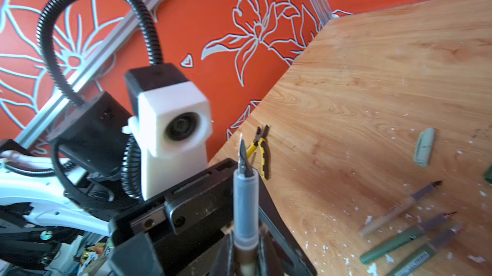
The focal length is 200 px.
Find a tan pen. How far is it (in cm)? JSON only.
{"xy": [418, 196], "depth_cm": 26.1}
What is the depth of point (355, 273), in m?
0.262
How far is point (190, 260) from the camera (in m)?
0.144
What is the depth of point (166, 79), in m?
0.105
